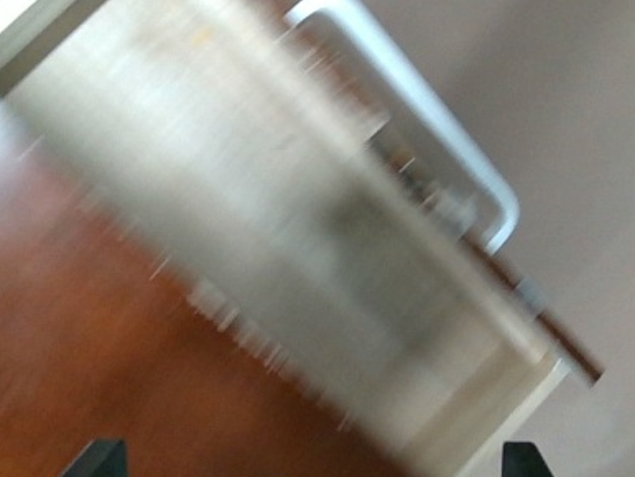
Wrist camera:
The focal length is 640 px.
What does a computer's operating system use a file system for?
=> It uses a file system to organise, store and find data on storage devices.
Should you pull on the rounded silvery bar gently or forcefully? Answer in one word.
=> Gently
Give the depth of the drawer at column 283, row 191 relative to the camera. Measure in centimetres. Round it.
=> 35 cm
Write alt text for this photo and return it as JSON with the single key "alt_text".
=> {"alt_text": "Blurry, tilted view of a pale open drawer with a silvery looped bar beside it and a reddish-brown surface below."}
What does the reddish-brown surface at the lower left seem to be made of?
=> Wood, or something wood-like
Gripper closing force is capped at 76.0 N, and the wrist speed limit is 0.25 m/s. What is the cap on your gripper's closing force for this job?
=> Your gripper's closing force is capped at 76.0 N.
